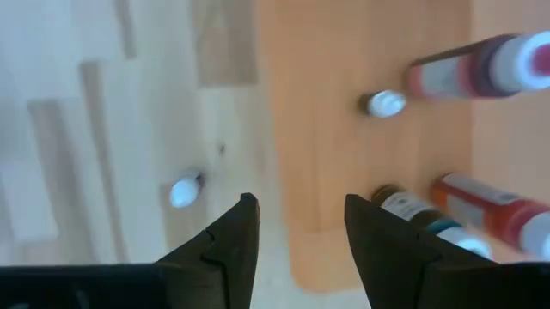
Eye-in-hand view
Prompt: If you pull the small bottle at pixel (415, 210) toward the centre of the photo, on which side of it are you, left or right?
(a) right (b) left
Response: (b)

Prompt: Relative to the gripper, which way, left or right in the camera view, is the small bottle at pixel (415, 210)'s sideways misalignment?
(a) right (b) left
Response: (a)

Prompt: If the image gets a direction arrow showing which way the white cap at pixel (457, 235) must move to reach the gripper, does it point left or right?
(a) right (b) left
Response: (b)

